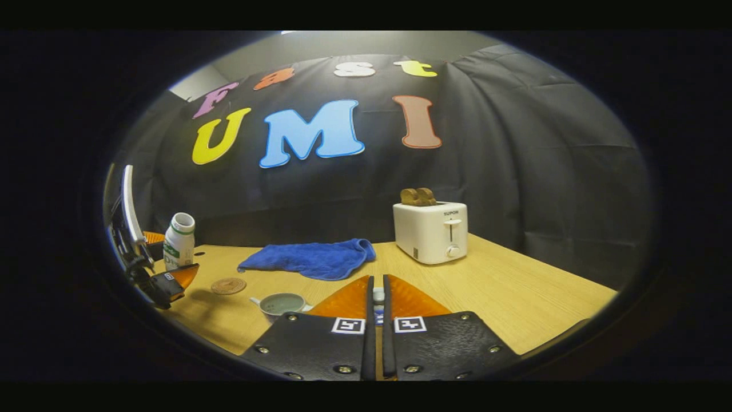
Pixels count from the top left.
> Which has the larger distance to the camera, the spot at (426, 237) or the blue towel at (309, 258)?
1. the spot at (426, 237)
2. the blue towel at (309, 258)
2. the blue towel at (309, 258)
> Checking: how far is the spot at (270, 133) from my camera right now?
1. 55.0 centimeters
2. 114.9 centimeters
1. 55.0 centimeters
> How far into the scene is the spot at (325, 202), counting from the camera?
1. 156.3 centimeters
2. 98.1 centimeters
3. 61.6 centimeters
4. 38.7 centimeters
3. 61.6 centimeters
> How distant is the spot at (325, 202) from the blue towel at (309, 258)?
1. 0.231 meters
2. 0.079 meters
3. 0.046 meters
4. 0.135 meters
1. 0.231 meters
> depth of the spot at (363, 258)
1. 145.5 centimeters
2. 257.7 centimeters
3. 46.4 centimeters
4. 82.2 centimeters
3. 46.4 centimeters
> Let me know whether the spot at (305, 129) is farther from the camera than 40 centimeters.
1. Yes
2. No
1. Yes
